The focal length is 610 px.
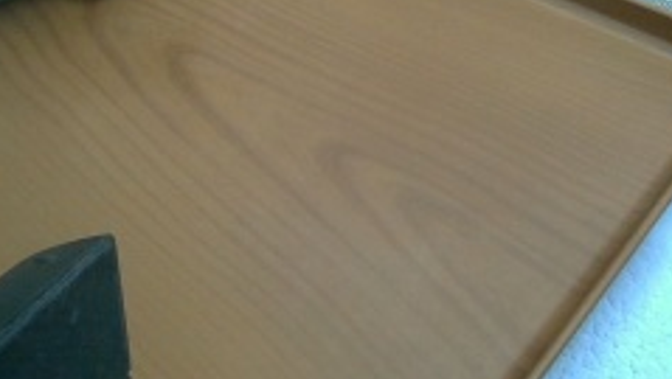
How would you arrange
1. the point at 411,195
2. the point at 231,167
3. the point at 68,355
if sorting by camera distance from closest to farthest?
the point at 68,355
the point at 411,195
the point at 231,167

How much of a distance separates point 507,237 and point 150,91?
0.166 metres

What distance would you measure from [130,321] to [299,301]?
59 mm

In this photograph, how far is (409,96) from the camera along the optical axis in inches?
9.67

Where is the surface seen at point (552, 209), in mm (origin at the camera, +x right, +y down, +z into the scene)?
(74, 7, 207)

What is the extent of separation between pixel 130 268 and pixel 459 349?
12.0 cm

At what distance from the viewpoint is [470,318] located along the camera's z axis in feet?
0.624

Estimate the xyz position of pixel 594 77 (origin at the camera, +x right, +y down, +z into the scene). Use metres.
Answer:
(0.100, -0.043, 0.234)

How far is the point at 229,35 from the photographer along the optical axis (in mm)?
285

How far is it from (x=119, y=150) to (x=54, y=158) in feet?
0.093

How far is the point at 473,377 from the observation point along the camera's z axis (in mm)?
180

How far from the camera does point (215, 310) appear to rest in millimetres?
208

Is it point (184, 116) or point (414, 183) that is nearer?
point (414, 183)

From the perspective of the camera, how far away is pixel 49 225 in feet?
0.789

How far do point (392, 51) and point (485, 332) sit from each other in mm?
129

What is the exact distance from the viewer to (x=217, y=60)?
27.7cm

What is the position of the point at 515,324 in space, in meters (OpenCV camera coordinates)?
(0.056, 0.042, 0.186)

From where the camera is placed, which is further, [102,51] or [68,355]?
[102,51]

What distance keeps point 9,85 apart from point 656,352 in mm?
289

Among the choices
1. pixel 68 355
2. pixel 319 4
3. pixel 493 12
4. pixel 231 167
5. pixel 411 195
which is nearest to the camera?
pixel 68 355

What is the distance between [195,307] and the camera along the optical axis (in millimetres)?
209

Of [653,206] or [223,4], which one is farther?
[223,4]

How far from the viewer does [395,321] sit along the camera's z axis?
19.4 cm
